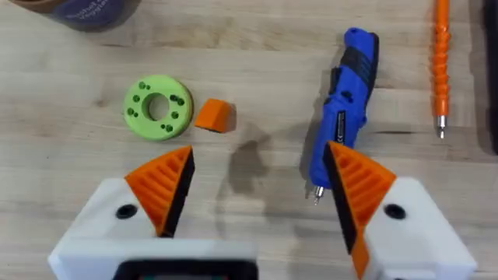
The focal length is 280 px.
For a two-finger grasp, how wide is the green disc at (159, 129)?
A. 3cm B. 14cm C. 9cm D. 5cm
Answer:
C. 9cm
